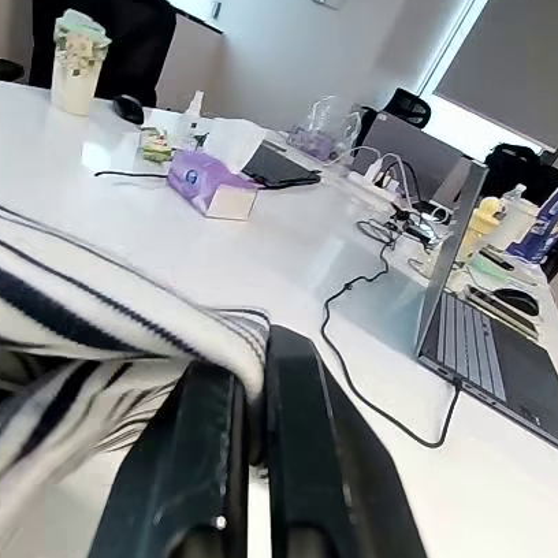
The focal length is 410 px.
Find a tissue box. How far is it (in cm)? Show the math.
Position in the image: (219, 194)
Endpoints: (172, 162), (250, 213)
Span in pixels = √((250 - 172)² + (213 - 162)²) = 93 px
Real span ≈ 14.1 cm
Distance from the camera = focal length · real span / span in pixels = 410 · 14.1 / 93 = 62.2 cm
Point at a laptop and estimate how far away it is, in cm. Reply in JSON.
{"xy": [472, 349], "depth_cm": 61.3}
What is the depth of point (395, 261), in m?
0.841
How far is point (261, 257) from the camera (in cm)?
59.6
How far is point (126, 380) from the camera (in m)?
0.084
